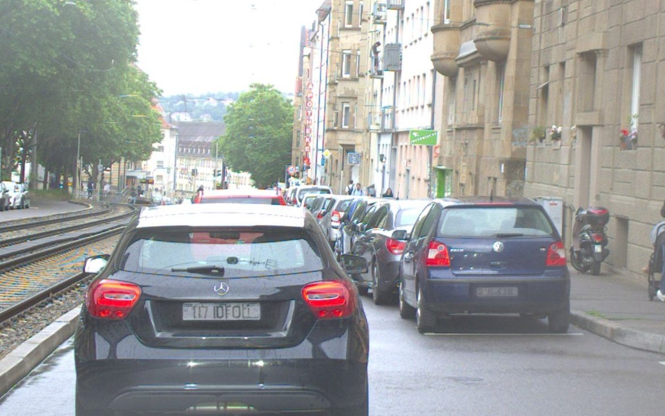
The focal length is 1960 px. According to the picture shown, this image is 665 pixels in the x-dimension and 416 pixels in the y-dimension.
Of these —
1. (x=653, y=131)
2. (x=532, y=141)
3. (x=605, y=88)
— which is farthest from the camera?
(x=532, y=141)

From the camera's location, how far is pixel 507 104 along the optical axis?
54093mm

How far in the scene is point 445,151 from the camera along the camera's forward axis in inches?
2873

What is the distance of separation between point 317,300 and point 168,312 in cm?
85

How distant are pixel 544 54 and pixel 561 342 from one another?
1172 inches

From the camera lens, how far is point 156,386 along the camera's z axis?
1097 centimetres

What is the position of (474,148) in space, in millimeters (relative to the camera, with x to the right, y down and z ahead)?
(4376, -1812, 60525)

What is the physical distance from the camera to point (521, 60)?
51502mm

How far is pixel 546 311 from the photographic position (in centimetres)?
2054

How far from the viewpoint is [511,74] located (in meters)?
53.8

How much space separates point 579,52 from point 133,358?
3158 cm

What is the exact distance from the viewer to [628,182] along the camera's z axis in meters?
35.2

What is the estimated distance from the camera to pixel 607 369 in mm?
17068

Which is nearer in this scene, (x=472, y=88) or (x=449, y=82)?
(x=472, y=88)

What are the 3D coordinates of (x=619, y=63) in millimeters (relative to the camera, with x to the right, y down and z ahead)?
(5284, -2654, 36202)

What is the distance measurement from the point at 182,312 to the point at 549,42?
38.8 m

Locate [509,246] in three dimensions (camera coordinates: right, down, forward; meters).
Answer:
(1.85, 0.40, 20.57)

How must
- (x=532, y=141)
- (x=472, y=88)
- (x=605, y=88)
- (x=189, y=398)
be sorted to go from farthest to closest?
(x=472, y=88), (x=532, y=141), (x=605, y=88), (x=189, y=398)

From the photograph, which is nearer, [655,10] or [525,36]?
[655,10]

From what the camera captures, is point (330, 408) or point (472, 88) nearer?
point (330, 408)

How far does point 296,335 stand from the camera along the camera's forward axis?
11025 millimetres

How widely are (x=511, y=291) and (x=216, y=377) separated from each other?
387 inches

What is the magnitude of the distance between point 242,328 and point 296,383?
0.44 m
